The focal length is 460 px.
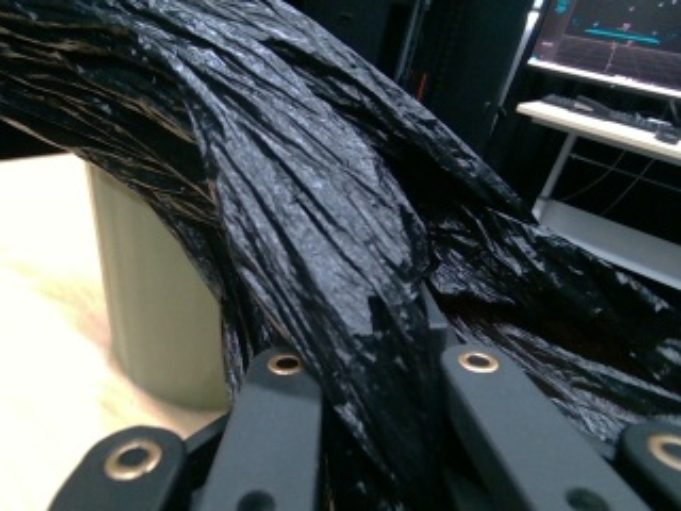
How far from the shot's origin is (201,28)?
9.6 centimetres

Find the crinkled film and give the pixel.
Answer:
(316, 243)

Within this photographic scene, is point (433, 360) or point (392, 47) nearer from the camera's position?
point (433, 360)

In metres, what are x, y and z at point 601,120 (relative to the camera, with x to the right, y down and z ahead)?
(0.814, -0.423, 1.479)

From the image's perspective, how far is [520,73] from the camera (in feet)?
5.573

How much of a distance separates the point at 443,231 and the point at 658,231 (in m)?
2.083

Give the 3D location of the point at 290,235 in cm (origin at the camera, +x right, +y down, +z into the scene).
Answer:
(-0.9, -0.3, 7.9)

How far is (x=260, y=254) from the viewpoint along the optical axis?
0.078 m

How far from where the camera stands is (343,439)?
0.071 metres

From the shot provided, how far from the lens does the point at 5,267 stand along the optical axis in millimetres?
396

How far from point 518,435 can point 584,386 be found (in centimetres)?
7.1

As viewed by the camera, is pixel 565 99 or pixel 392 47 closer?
pixel 565 99

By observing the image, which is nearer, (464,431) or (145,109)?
(464,431)

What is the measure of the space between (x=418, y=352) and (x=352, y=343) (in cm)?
1.1

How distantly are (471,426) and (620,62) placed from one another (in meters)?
1.907

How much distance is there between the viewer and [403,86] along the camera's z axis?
2052 millimetres

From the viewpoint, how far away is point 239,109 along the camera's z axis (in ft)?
0.295

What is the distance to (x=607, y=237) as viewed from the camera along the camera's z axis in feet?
5.890
